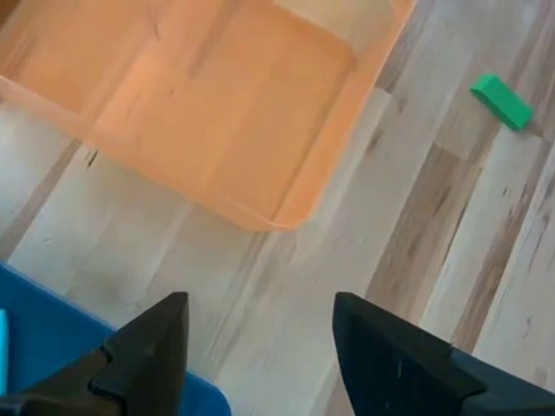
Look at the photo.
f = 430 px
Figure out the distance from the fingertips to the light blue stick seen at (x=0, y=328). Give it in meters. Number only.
0.220
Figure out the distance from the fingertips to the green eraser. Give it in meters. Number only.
0.325
